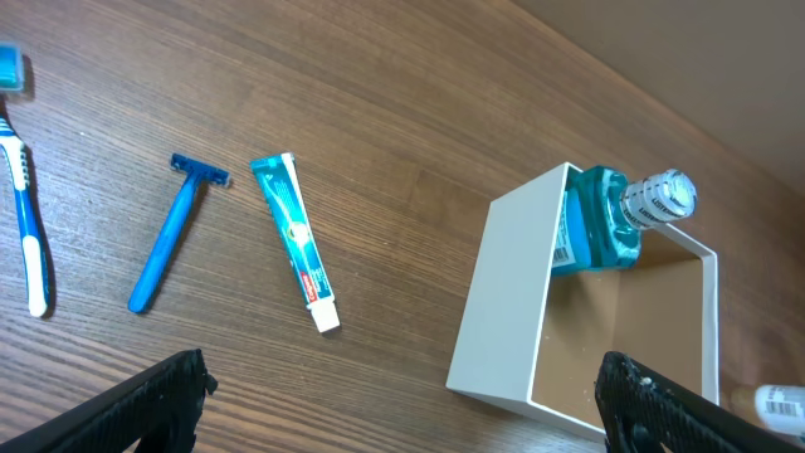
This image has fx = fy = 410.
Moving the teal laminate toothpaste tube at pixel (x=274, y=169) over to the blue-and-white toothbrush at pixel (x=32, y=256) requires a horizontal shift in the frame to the left.
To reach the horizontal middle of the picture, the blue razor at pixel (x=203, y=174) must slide right.
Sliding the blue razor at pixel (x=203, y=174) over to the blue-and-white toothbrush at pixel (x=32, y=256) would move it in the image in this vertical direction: down.
